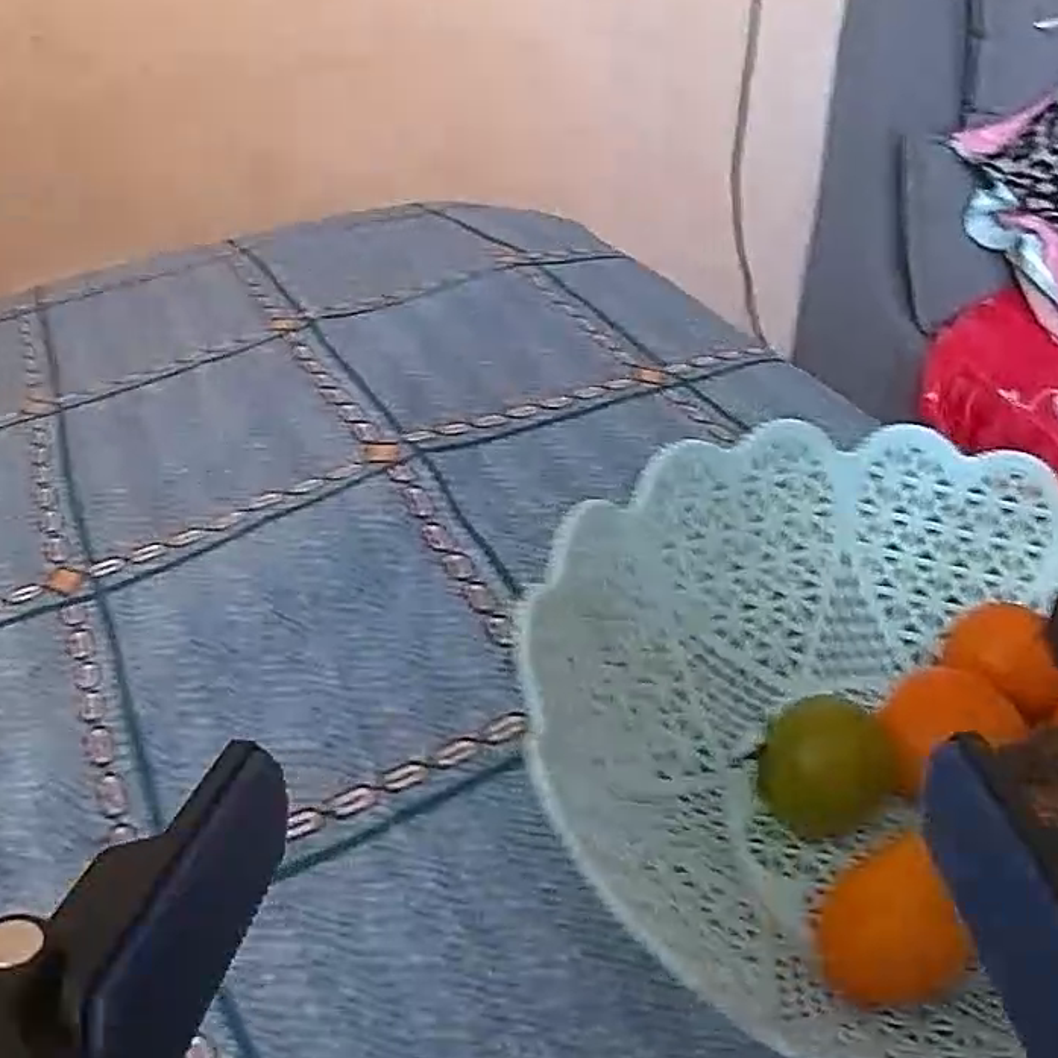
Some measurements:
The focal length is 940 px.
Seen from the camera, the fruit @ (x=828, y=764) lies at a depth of 202 millimetres.
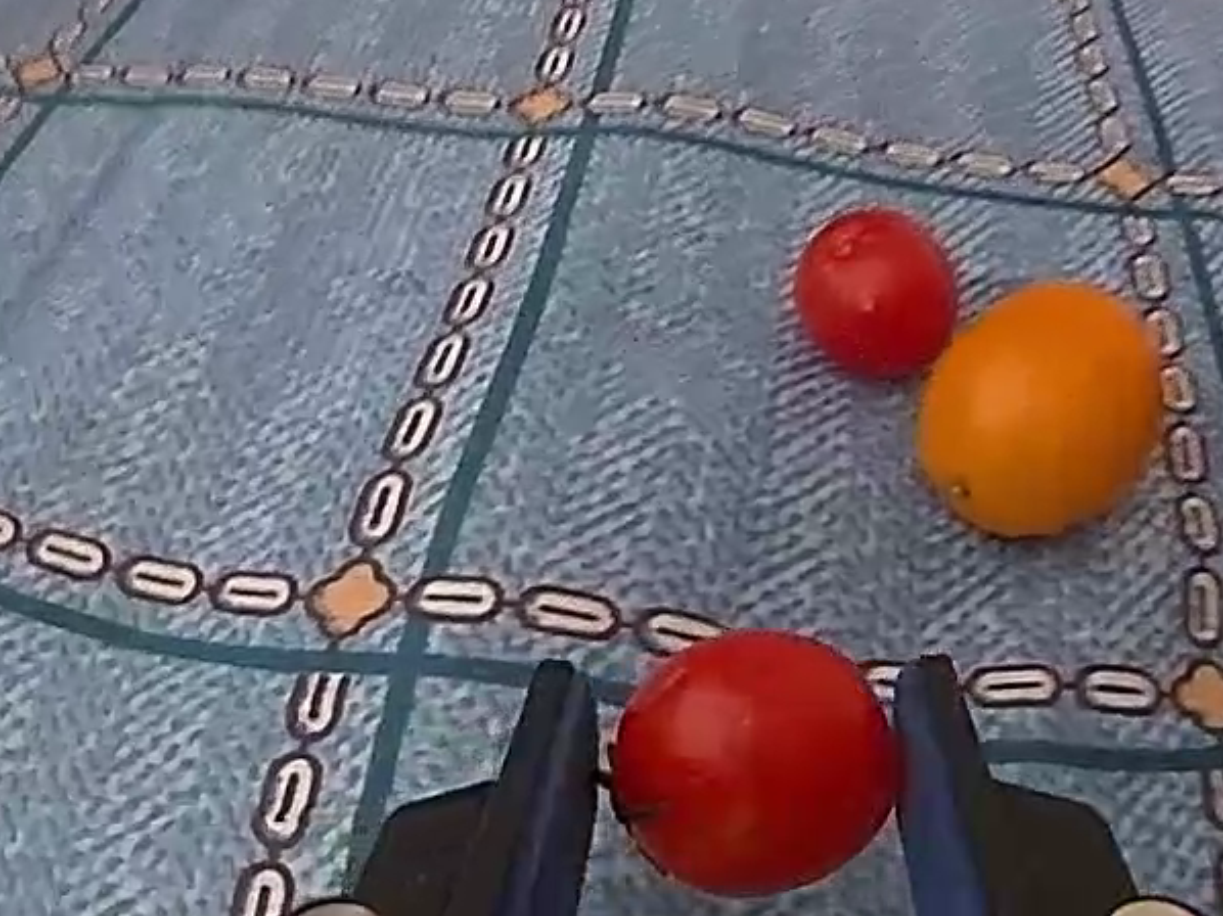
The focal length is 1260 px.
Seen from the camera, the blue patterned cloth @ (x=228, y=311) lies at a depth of 208 millimetres.
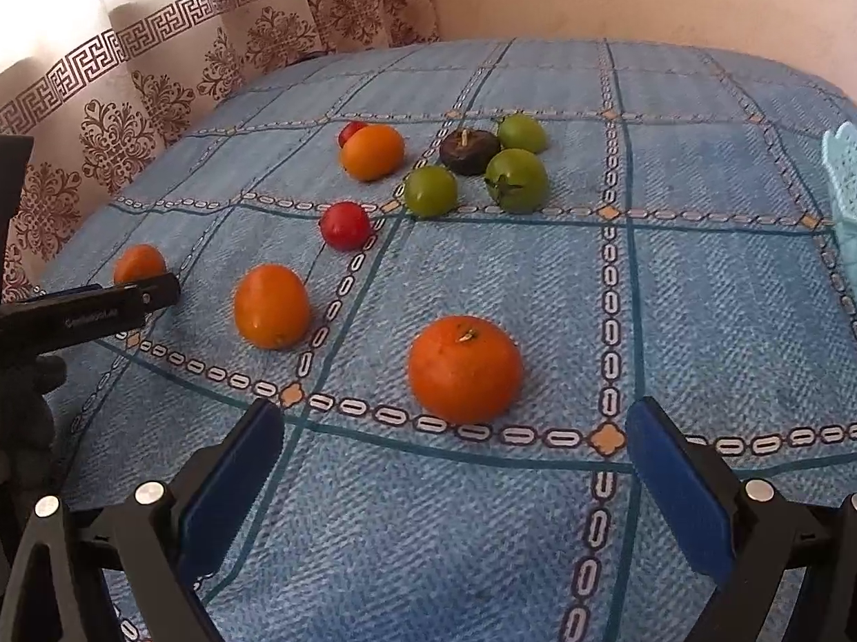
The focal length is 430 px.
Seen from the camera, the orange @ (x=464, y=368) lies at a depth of 129 millimetres.
